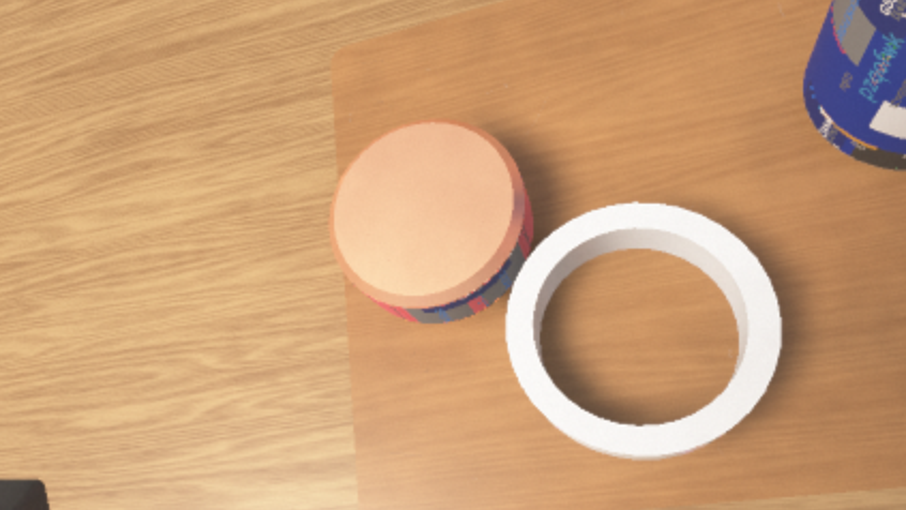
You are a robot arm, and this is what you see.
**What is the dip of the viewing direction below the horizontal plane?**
67 degrees

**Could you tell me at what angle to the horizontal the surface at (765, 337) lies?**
0 degrees

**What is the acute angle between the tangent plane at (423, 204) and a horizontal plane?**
0 degrees

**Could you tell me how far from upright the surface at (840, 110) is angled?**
0 degrees

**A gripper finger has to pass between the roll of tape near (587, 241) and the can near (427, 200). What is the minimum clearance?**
0.5 centimeters

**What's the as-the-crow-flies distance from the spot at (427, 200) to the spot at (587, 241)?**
6.7 centimeters

